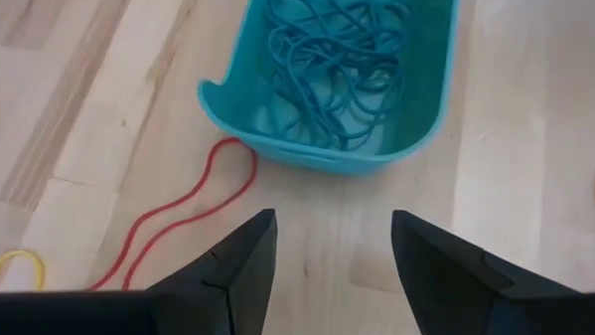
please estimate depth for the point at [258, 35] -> About 186 mm.
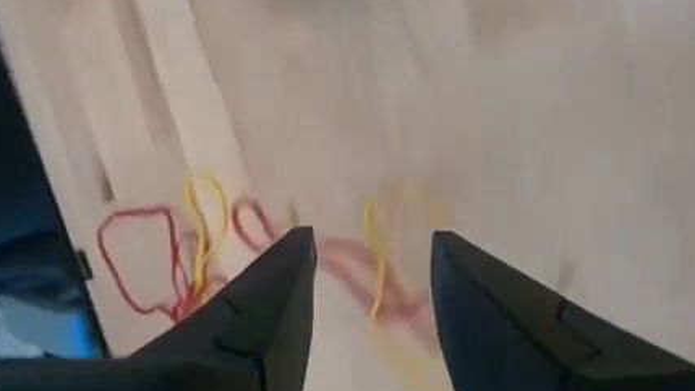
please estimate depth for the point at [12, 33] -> About 380 mm.
